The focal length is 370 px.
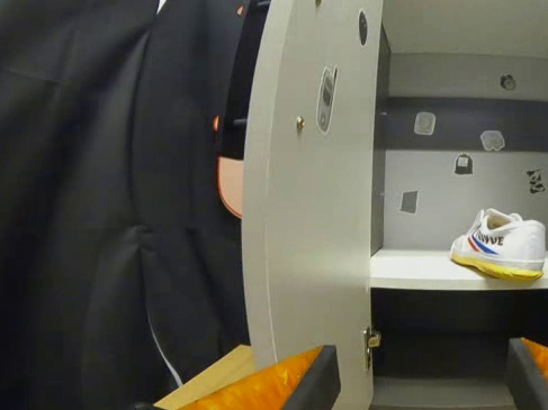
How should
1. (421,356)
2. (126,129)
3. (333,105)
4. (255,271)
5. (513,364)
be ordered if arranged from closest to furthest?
(513,364) → (255,271) → (333,105) → (421,356) → (126,129)

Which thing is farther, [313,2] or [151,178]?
[151,178]

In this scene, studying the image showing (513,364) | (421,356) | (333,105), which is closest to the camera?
(513,364)

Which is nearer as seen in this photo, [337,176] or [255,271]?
[255,271]

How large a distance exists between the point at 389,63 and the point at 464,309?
0.598 metres

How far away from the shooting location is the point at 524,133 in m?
0.572

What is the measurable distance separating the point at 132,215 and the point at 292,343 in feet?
3.330

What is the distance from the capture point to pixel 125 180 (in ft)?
3.540

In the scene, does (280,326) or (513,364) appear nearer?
(513,364)

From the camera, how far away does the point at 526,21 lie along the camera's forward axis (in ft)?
1.392

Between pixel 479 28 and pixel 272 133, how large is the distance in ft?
1.847

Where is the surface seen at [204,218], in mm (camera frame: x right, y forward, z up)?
(-206, 1036, -45)

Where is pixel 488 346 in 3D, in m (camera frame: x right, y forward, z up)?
(0.358, 0.520, -0.306)

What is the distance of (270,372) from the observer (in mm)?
132

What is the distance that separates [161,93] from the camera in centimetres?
112.8

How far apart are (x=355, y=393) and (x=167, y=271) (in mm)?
854

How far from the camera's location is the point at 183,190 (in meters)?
1.064

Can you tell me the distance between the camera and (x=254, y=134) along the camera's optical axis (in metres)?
0.190

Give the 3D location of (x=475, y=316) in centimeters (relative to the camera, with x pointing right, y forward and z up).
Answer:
(37.4, 59.6, -26.1)

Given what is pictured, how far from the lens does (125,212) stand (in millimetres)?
1069

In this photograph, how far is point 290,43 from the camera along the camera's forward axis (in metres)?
0.193

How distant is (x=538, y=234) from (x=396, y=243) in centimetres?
38.9

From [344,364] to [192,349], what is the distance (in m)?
0.922
